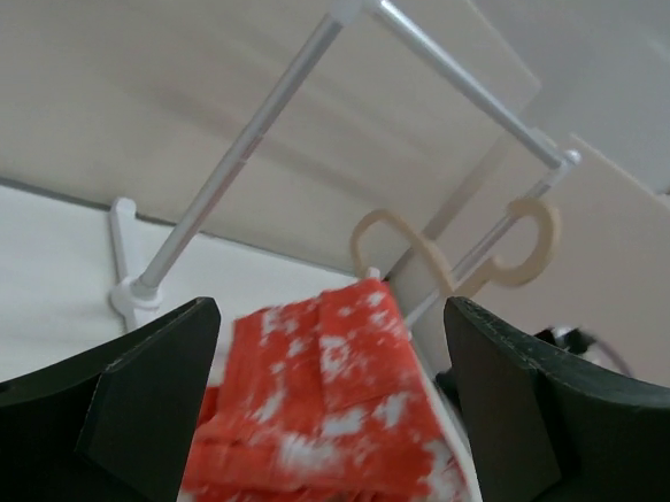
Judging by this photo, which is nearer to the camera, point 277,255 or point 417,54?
point 417,54

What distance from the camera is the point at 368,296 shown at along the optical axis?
51.7cm

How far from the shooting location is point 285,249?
0.914 m

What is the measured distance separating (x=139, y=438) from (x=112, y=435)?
0.45 inches

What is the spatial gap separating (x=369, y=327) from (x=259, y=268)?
1.213 ft

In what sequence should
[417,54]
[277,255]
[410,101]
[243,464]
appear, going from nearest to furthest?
[243,464], [417,54], [410,101], [277,255]

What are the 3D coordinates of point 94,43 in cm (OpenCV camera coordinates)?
(-28.6, -24.8, 54.0)

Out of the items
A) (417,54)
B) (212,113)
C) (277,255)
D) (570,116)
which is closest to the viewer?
(417,54)

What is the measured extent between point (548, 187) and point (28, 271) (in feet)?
2.440

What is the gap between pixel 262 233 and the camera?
86.1 cm

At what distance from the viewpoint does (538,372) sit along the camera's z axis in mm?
81

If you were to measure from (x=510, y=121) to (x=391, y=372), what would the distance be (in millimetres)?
384

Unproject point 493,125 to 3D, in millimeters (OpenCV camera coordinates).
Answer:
(324, -256, 909)

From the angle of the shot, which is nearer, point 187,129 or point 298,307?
point 298,307

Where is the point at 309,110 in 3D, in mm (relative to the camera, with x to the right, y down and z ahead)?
(-40, -225, 724)

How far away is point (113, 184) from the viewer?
66.9 cm

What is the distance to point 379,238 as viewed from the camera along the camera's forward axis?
3.300 feet

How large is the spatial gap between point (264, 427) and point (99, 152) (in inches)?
17.77

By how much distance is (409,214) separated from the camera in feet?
3.269

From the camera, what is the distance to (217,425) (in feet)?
1.395

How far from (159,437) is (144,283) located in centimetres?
49.7

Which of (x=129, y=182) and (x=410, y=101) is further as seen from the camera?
(x=410, y=101)

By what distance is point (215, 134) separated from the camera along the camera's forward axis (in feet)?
2.247
